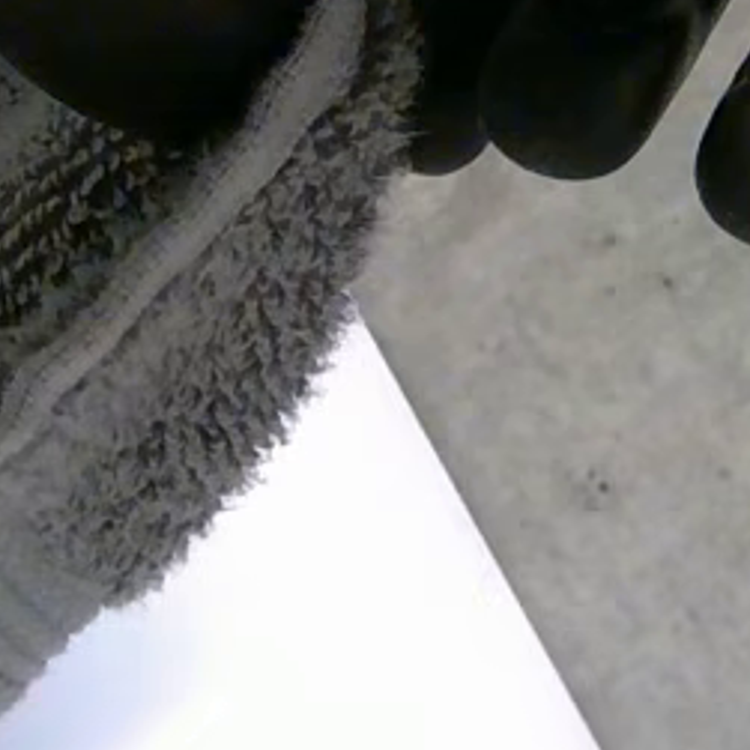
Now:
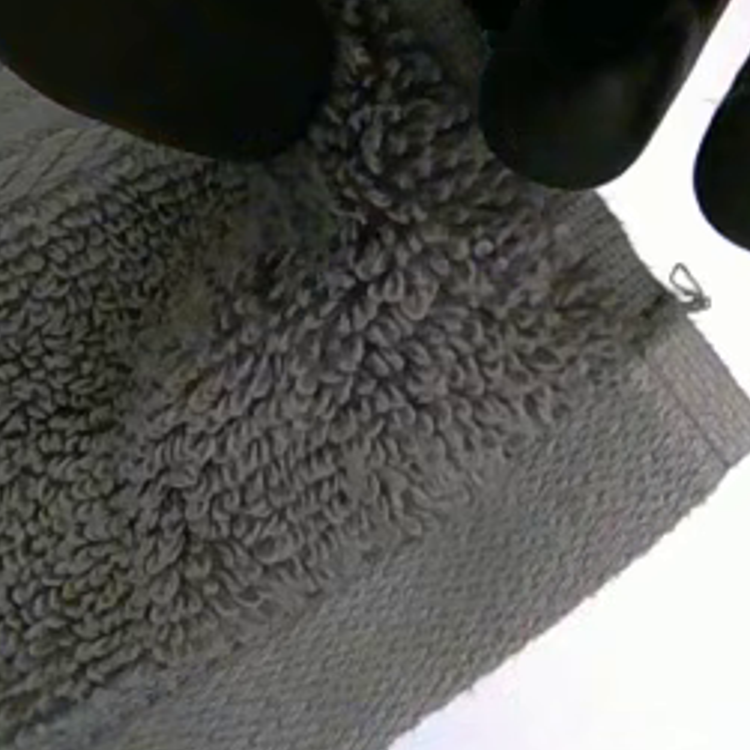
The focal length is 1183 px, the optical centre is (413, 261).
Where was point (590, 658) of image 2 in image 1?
out of view
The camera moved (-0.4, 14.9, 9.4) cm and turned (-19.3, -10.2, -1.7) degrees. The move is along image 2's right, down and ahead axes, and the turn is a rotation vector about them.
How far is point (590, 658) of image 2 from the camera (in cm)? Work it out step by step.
Match in image 1: out of view, so can't triangulate
Estimated depth ≈ 30.3 cm
